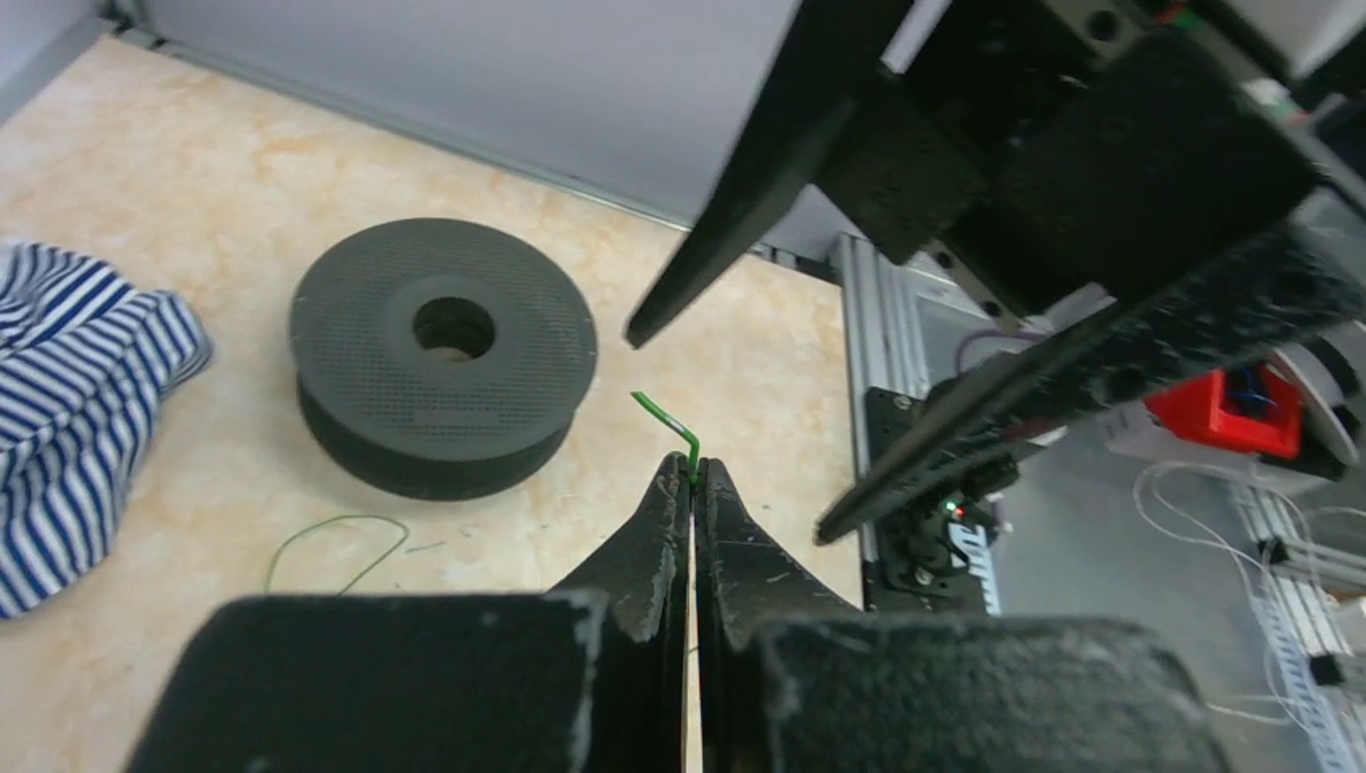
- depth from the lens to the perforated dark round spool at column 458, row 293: 0.49 m
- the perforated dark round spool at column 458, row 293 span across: 0.19 m
